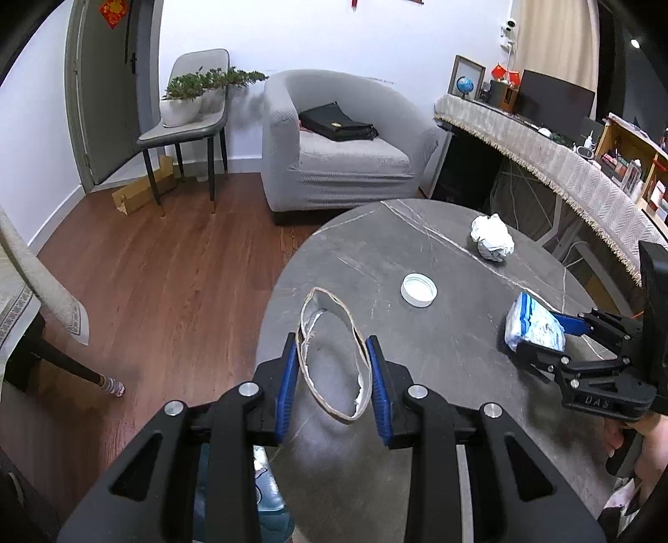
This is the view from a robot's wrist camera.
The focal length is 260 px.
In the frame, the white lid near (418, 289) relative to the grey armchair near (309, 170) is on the right.
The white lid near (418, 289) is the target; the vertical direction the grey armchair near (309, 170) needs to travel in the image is down.
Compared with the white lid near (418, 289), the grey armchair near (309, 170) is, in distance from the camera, farther.
